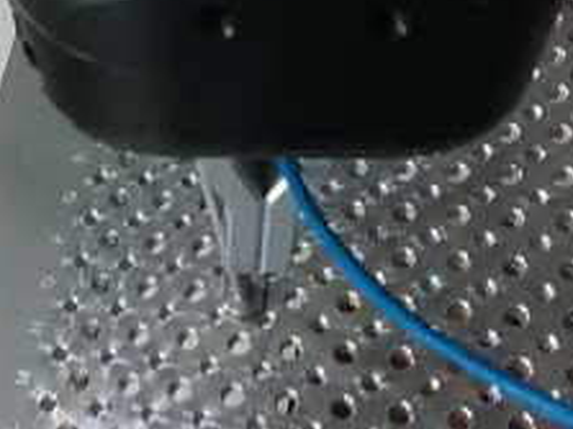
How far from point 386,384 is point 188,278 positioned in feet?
0.282

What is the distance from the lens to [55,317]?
12.12 inches

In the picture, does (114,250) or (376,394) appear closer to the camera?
(376,394)

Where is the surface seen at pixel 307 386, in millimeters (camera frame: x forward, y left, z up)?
(289, -7, -63)

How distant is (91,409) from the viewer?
29.0cm

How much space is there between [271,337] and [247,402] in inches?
1.01

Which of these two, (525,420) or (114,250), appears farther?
(114,250)

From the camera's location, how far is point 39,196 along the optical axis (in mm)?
334

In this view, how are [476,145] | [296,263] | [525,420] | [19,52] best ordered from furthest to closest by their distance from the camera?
1. [19,52]
2. [476,145]
3. [296,263]
4. [525,420]

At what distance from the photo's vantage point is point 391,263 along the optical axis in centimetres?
31.0

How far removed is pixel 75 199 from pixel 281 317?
0.345 feet

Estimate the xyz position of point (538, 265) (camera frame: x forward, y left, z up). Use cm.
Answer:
(30.6, -9.3, -1.9)

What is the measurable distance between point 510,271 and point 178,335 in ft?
0.426

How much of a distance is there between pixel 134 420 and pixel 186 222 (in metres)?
0.084

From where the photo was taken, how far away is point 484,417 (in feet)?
0.924

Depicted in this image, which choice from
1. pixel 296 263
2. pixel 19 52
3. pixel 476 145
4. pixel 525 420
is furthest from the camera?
pixel 19 52

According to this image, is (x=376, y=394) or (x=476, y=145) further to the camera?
(x=476, y=145)

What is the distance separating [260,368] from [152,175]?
0.323 ft

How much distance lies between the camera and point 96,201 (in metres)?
0.332

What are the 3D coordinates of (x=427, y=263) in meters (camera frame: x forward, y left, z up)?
(0.309, -0.054, -0.019)

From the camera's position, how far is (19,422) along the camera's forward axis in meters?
0.289

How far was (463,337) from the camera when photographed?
0.295m

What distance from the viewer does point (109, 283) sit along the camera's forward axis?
0.314 metres
